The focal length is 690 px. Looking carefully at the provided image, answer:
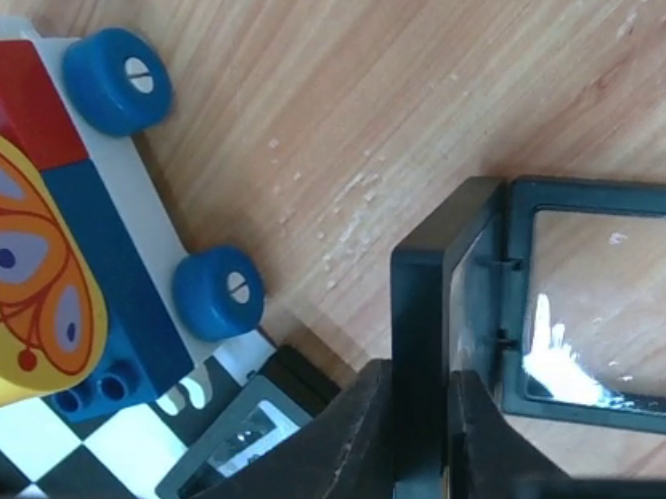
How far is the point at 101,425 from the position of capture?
0.870 ft

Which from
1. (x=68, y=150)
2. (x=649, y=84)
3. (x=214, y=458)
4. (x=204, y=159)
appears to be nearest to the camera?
(x=649, y=84)

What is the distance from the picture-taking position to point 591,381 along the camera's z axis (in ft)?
0.621

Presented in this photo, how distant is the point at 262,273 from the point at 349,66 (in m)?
0.069

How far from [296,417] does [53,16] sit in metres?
0.137

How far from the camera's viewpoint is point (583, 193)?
0.171 meters

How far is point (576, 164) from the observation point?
0.174m

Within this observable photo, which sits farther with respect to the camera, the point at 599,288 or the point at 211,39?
the point at 211,39

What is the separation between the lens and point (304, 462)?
3.54 inches

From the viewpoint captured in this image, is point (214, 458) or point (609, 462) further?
point (214, 458)

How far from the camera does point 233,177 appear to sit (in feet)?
0.701

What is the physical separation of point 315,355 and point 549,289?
0.078m

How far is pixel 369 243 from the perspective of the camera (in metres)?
0.203

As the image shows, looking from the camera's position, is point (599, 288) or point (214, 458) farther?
point (214, 458)

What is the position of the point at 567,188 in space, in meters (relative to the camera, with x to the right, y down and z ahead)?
(0.061, -0.016, 0.172)

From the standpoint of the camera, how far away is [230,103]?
0.207 metres

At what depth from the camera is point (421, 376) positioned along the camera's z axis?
0.414ft

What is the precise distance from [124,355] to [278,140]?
0.072m

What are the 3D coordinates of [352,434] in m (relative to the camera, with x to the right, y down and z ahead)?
(0.003, 0.027, 0.101)

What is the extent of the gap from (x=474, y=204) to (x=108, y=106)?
0.331 ft

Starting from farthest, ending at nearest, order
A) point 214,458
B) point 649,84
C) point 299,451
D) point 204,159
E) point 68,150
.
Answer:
1. point 214,458
2. point 204,159
3. point 68,150
4. point 649,84
5. point 299,451

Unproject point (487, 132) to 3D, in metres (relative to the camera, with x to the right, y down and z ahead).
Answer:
(0.041, -0.031, 0.181)

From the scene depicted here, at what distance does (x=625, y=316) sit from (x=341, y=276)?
84mm
